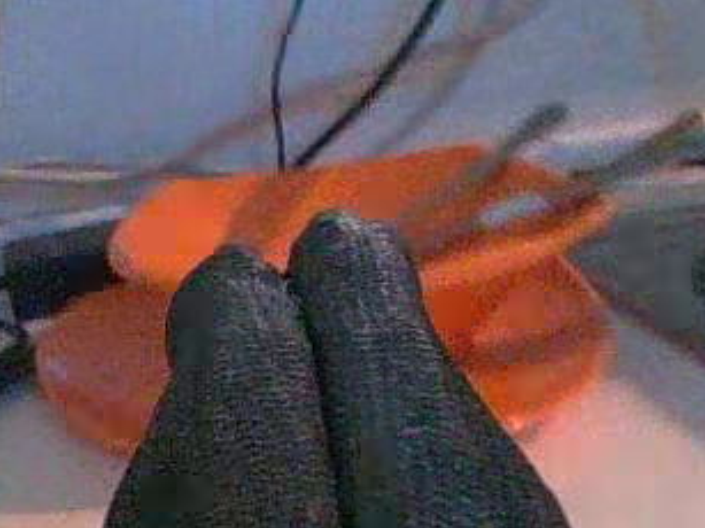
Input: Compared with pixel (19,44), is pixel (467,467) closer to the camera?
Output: Yes
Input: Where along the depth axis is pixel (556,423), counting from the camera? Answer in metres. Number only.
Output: 0.325
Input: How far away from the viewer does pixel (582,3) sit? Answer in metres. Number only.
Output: 0.551
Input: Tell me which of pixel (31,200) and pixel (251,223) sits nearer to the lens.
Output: pixel (251,223)
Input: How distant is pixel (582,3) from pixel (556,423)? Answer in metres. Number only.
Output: 0.310
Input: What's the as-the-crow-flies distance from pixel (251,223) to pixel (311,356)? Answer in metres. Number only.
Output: 0.353
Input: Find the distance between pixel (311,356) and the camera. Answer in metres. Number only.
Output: 0.080
